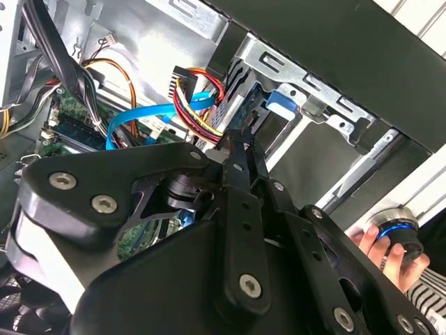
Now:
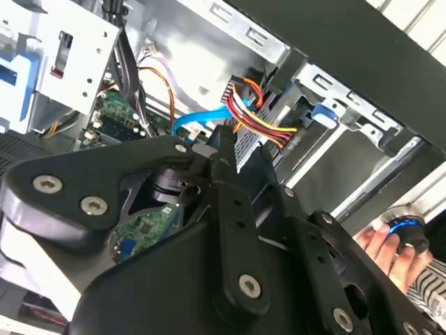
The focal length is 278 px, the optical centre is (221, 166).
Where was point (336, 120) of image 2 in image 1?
[297, 110]
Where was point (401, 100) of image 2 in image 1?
[370, 84]
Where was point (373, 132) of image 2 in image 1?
[342, 124]
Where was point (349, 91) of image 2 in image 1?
[305, 72]
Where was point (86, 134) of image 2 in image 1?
[43, 133]
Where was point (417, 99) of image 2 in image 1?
[390, 82]
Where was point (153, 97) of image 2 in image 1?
[114, 92]
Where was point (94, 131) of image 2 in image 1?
[51, 130]
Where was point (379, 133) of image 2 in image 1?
[349, 126]
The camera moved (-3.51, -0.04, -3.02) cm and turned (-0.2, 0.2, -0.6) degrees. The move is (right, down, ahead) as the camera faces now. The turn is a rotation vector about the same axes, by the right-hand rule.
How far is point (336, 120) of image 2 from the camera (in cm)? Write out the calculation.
Match in image 1: (297, 110)
Lens distortion: small
With the camera's turn undone = (297, 110) rotated by (0.2, -0.2, 0.6) degrees = (297, 110)
Parallax in x = 297 - 336 = -39 px
Pixels from centre = 297 - 221 = 76 px
Depth = (focal length * move right - pixels from centre * move ahead) / parallax = (278 * (-3.51) - 76 * (-3.02)) / (-39) = (-975.78 - (-229.52)) / (-39) = -746.26 / (-39) = 19.1 cm
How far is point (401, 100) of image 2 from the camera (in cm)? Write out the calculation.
Match in image 1: (370, 84)
Lens distortion: small
With the camera's turn undone = (370, 84) rotated by (0.2, -0.2, 0.6) degrees = (370, 85)
Parallax in x = 370 - 401 = -31 px
Pixels from centre = 370 - 221 = 149 px
Depth = (focal length * move right - pixels from centre * move ahead) / parallax = (278 * (-3.51) - 149 * (-3.02)) / (-31) = (-975.78 - (-449.98)) / (-31) = -525.8 / (-31) = 17.0 cm
